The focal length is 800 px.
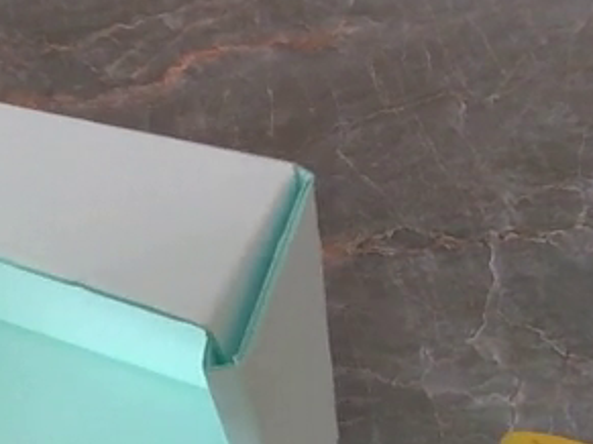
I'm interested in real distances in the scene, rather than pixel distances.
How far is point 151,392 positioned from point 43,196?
0.378ft

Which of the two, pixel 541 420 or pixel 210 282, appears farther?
pixel 541 420

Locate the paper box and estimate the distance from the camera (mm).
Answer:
(5, 194), 140 mm

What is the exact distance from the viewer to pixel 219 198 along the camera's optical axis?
0.453ft

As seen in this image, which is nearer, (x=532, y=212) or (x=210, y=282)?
(x=210, y=282)

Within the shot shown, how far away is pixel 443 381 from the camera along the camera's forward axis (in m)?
0.30

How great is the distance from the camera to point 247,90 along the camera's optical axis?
0.35 m

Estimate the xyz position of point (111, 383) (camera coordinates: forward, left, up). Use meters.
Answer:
(0.242, 0.057, -0.049)

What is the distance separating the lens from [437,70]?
0.34 meters

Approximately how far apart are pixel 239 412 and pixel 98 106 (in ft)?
0.83

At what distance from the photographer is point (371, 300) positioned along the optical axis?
1.032ft

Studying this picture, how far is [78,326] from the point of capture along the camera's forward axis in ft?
0.77

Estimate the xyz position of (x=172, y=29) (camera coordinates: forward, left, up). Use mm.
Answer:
(369, 59, 91)

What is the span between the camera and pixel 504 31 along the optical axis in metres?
0.35

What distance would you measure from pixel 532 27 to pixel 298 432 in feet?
0.78

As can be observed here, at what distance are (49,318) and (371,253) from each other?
134 millimetres

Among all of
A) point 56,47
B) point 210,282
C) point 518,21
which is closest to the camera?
point 210,282

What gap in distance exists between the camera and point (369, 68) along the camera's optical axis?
0.35 meters
